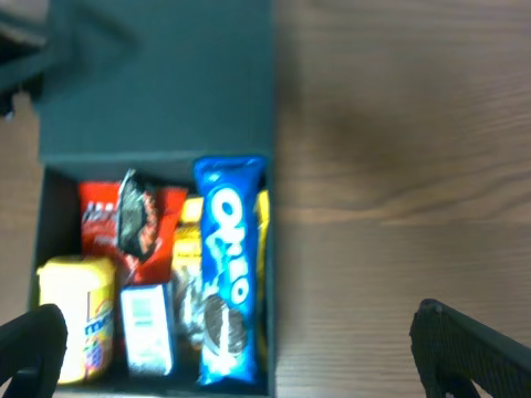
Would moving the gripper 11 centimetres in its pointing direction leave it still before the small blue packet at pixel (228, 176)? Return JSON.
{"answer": true}
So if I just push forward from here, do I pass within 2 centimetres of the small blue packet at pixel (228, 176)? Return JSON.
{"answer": false}
